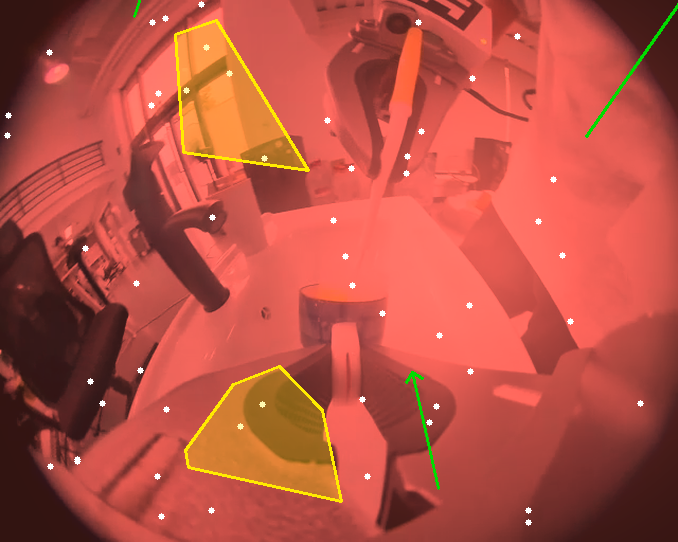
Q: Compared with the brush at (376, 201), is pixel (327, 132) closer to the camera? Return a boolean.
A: False
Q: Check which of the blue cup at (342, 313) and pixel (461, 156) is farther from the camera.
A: Pixel (461, 156)
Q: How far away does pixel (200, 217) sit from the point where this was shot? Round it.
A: 4 inches
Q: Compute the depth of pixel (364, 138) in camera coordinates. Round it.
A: 3 inches
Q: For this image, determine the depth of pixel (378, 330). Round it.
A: 5 inches
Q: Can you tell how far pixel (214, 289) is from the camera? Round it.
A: 7 inches
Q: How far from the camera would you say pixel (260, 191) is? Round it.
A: 63 inches
